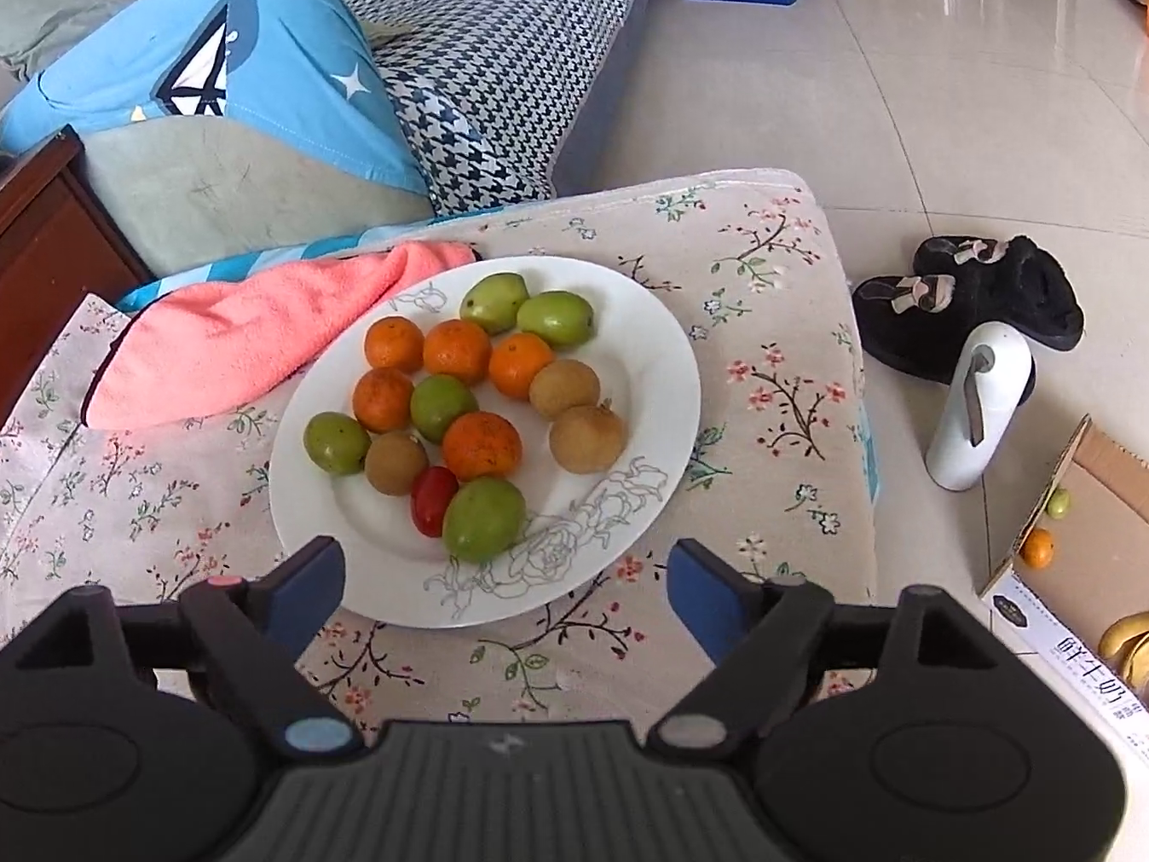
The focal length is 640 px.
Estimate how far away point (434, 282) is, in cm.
35.1
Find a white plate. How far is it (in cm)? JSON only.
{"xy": [586, 519], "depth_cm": 23.4}
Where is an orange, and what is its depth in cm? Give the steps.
Position in the image: (482, 442)
Edge pixels: (441, 450), (520, 440)
Size in the image = sqrt((520 - 441)^2 + (450 - 440)^2) = 80 px
Real size ≈ 3.2 cm
Distance = focal length * real size / size in the image = 640 * 3.2 / 80 = 25.6 cm
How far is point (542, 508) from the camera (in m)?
0.251
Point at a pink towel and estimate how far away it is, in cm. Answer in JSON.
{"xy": [212, 346], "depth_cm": 37.1}
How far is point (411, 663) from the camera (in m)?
0.227
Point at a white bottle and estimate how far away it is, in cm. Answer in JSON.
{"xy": [993, 366], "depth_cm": 37.4}
